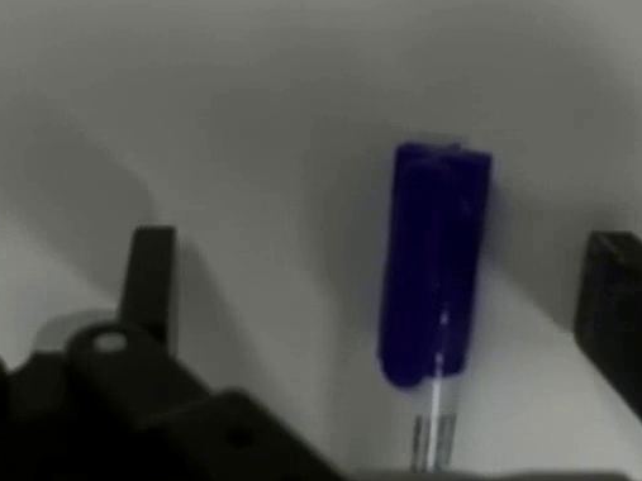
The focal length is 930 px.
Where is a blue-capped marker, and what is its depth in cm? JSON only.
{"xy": [442, 174], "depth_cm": 14.9}
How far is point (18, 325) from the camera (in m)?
0.175
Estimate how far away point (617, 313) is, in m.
0.149
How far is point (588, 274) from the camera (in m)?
0.161
